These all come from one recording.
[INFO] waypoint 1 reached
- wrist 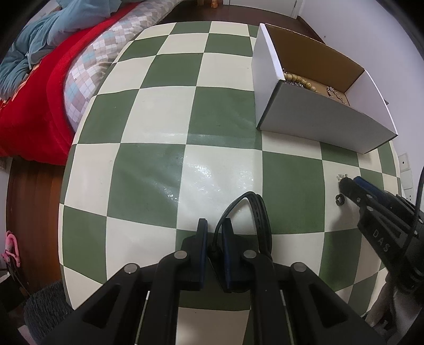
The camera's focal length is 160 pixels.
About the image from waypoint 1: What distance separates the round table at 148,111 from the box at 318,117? approximately 17.7 cm
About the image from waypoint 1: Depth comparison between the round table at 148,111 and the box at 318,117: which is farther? the round table
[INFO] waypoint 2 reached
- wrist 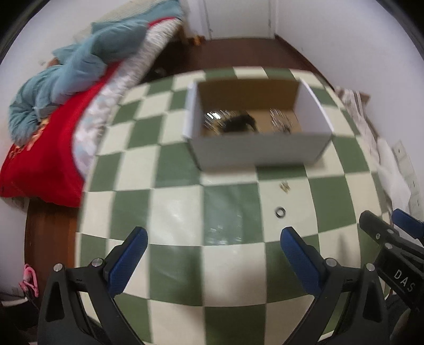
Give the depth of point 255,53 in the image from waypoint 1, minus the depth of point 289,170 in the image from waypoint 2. -6.1 cm
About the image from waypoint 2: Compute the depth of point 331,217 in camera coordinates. approximately 17.7 cm
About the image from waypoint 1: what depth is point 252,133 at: approximately 15.9 cm
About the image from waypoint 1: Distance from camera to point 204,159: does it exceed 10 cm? yes
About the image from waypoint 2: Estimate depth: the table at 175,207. approximately 21.3 cm
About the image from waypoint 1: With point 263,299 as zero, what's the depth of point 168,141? approximately 11.0 cm
